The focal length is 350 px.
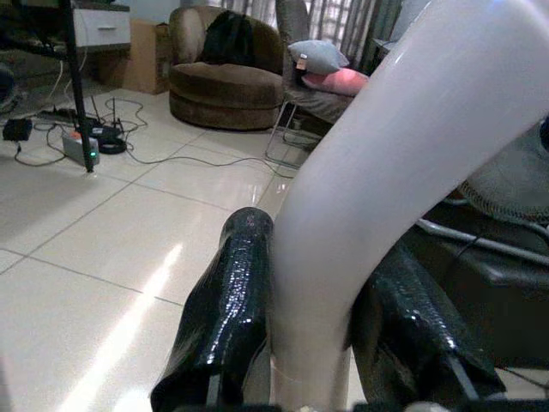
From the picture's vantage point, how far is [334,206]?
0.063 m

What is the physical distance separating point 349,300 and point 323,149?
31 millimetres

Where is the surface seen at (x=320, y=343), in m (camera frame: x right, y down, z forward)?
(0.010, 0.031, 0.076)

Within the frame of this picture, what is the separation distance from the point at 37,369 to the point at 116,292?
23.8cm

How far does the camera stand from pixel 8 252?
0.960m

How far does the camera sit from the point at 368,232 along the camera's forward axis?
0.063 m

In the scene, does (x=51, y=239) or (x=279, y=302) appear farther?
(x=51, y=239)

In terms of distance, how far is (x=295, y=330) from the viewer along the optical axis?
7.5cm

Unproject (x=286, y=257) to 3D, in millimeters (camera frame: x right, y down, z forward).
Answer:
(2, 11, 71)

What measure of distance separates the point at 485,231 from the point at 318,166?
98.1 cm

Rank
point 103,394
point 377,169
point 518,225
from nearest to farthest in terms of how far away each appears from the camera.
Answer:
1. point 377,169
2. point 103,394
3. point 518,225

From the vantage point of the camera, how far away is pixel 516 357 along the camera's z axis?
2.893 ft

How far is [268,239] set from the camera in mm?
76

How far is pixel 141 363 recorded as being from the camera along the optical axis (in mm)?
764

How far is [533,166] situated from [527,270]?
0.786ft

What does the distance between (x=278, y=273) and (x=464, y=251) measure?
0.877 meters

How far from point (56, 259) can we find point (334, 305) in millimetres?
1110

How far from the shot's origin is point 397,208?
6.2 centimetres

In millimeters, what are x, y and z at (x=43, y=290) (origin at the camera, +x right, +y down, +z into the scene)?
(-587, 223, 876)

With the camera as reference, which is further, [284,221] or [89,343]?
[89,343]

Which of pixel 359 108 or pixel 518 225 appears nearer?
pixel 359 108

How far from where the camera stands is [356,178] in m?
0.061

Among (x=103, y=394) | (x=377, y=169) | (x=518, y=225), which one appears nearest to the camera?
(x=377, y=169)
